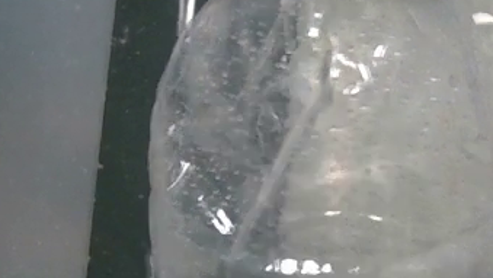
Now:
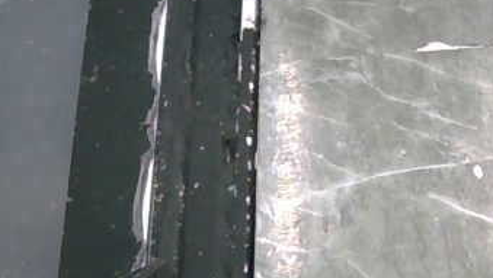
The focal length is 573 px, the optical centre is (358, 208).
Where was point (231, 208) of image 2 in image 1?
hidden
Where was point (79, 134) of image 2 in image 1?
[109, 99]
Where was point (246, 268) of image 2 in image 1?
hidden
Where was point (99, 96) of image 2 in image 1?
[129, 60]
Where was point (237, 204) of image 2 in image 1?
hidden
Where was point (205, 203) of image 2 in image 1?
hidden
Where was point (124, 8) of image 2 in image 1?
out of view
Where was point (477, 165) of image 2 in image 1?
out of view
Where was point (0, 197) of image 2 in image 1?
[36, 159]
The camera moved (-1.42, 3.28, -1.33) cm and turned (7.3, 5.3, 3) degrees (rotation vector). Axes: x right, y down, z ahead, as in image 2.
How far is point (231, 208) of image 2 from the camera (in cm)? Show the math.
Match in image 1: hidden, so can't triangulate
Depth ~ 34.3 cm
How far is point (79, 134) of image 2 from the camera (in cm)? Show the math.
Match in image 1: (109, 99)
Lens distortion: small
Without the rotation = (109, 99) rotated by (-7.3, -5.3, -3) degrees = (44, 185)
Parallax in y = 185 - 134 = 51 px
Pixels from centre = 185 - 208 = -23 px
Depth = (focal length * move down - pixels from centre * move ahead) / parallax = (573 * 3.28 - (-23) * (-1.33)) / 51 = (1879.44 - 30.59) / 51 = 1848.85 / 51 = 36.3 cm
